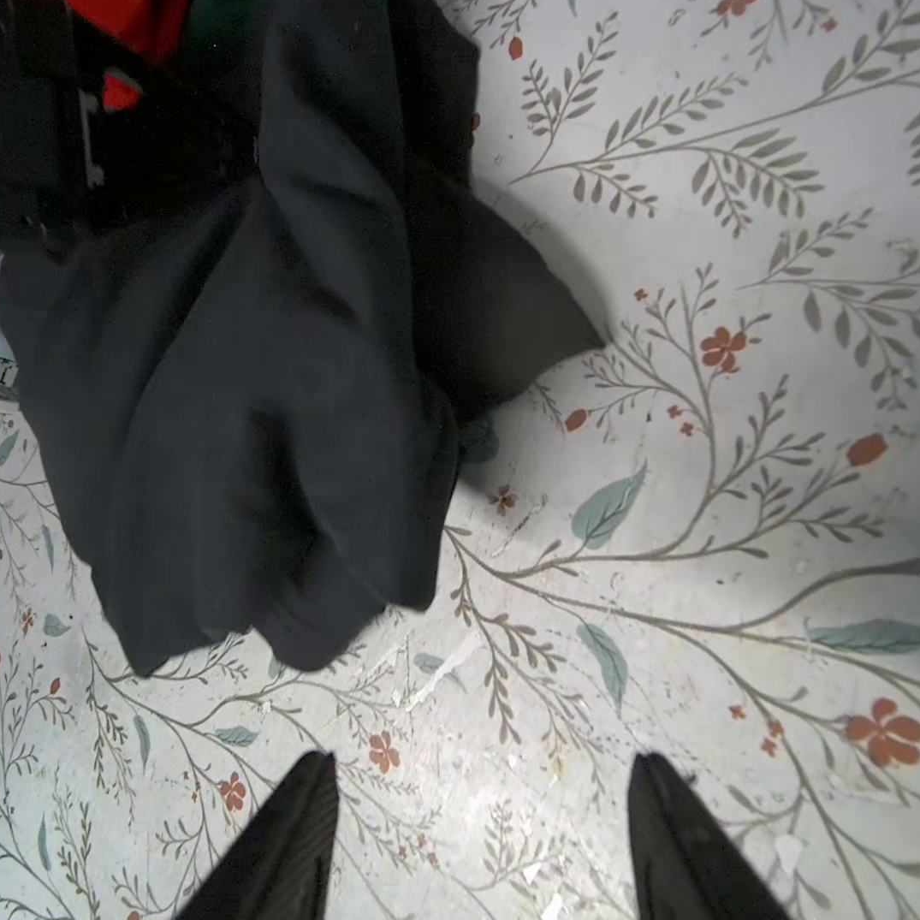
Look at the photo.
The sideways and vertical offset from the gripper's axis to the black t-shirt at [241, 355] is 8.1 centimeters left and 2.7 centimeters up.
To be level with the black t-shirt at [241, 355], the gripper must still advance 13.1 centimeters.
